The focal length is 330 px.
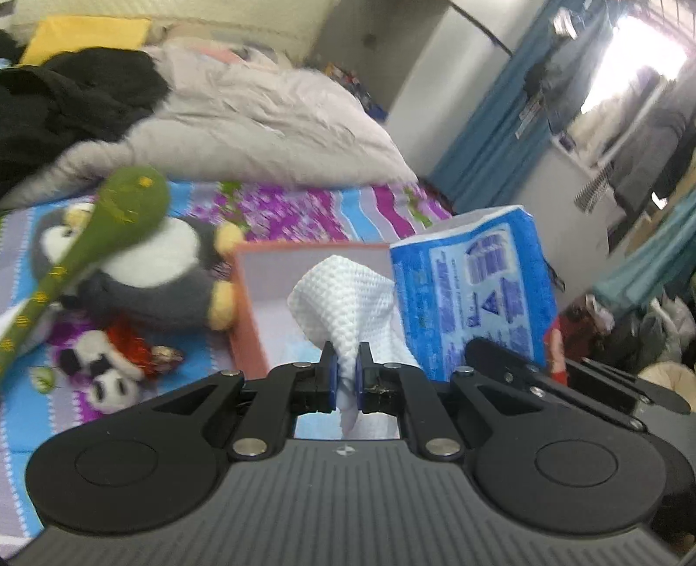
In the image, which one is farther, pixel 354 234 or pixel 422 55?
pixel 422 55

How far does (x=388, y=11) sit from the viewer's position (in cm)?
152.6

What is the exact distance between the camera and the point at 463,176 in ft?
7.390

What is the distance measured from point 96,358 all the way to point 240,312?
0.183 m

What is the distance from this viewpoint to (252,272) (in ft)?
1.414

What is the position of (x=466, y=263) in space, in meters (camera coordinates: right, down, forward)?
(0.074, -0.012, 0.194)

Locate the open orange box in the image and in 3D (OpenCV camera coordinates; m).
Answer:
(247,314), at (-0.107, 0.034, 0.337)

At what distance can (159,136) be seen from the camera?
1.613ft

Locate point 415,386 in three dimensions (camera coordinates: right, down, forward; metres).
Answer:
(0.019, 0.029, 0.088)

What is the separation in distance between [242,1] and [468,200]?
76.86 inches

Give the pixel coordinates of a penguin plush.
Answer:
[151,269]

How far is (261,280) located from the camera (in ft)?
1.476

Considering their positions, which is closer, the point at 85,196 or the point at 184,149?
the point at 85,196

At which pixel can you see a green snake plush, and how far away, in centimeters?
(95, 244), 29.2 centimeters

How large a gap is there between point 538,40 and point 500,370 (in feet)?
8.004

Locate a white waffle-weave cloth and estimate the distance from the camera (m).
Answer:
[344,301], 0.141 m

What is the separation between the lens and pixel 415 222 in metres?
0.834

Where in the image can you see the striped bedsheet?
[303,208]

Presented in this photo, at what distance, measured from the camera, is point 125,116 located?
18.58 inches

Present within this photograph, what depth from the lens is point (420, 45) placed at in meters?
1.463

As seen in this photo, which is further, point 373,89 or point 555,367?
point 373,89

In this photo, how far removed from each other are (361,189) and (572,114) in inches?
41.82

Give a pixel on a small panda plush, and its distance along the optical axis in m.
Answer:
(102, 375), 0.265 m
